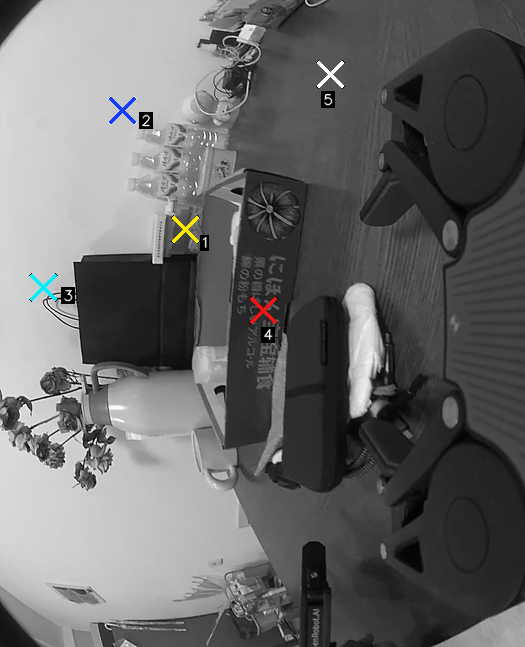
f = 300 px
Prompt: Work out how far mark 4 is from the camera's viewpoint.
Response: 31.7 centimeters

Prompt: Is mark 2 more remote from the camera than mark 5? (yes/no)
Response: yes

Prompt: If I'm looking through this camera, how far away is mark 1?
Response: 56.9 centimeters

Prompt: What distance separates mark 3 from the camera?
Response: 56.0 centimeters

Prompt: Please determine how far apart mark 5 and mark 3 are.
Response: 75.7 centimeters

